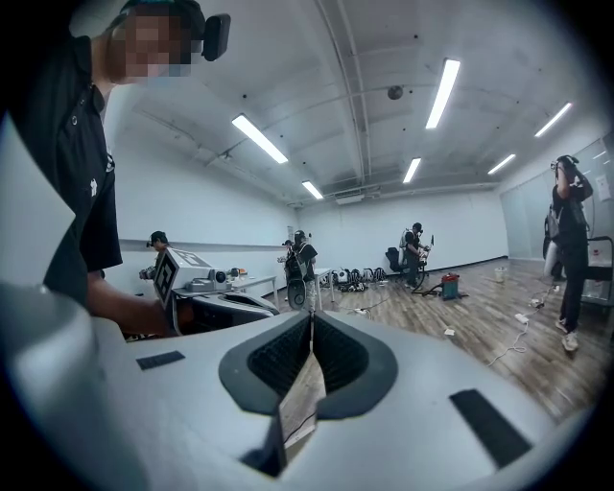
Q: Order the spot at pixel (396, 275) and the spot at pixel (190, 214) by distance to the camera: which is closest?
A: The spot at pixel (190, 214).
Q: Order the spot at pixel (176, 215) and the spot at pixel (391, 237) by distance to the camera: which is closest?
A: The spot at pixel (176, 215).
Q: Order the spot at pixel (233, 224) and the spot at pixel (259, 247) by distance to the camera: which is closest?
A: The spot at pixel (233, 224).
Q: I'd like the distance from the camera to the spot at pixel (435, 266).
A: 3.96 m.
